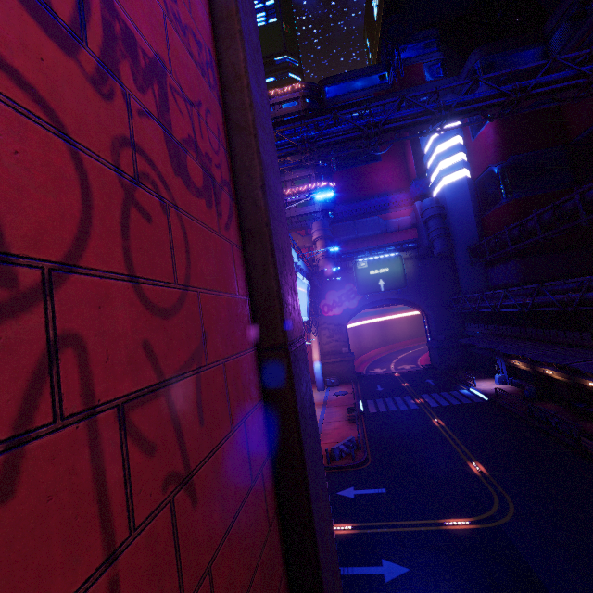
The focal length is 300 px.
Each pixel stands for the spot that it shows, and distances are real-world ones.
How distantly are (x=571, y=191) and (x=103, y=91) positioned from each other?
47.8 m

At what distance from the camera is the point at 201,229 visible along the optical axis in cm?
213

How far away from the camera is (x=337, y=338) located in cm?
4697

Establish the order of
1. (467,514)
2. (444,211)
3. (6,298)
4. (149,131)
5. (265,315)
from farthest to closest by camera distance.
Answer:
1. (444,211)
2. (467,514)
3. (265,315)
4. (149,131)
5. (6,298)

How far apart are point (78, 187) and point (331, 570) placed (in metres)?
4.22

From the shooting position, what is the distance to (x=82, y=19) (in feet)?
4.22

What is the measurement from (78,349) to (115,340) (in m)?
0.17

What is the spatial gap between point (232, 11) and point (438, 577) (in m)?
17.6

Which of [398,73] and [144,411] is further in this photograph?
[398,73]

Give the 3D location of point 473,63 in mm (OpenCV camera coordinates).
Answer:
(22640, -29890, 38031)

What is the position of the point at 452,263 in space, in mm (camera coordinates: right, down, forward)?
(23629, -4978, 44875)

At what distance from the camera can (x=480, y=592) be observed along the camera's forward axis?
1084 cm

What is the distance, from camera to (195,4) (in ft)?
9.20

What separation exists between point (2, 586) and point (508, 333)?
38.9 metres

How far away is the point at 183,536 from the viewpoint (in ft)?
4.59

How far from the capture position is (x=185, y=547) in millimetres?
1399

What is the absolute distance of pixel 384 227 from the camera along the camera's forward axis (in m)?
48.2

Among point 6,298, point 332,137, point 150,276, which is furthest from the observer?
point 332,137

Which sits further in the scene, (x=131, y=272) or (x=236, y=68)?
(x=236, y=68)

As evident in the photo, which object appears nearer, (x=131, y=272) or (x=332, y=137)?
(x=131, y=272)

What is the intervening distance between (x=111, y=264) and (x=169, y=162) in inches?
36.1

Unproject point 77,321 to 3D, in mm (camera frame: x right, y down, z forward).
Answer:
(-758, 85, 1025)

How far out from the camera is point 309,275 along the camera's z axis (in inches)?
1235
